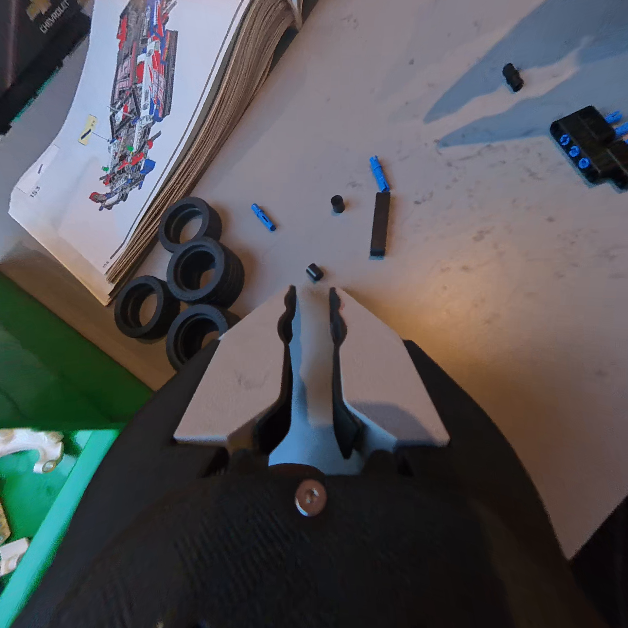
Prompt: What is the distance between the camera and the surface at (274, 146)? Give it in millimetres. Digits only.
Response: 192

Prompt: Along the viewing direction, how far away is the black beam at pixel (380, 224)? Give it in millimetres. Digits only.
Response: 149

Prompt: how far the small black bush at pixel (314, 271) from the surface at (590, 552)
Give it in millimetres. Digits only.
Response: 223

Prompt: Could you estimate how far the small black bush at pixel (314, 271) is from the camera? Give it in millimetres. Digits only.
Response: 154

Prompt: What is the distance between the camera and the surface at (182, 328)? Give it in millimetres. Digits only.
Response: 155

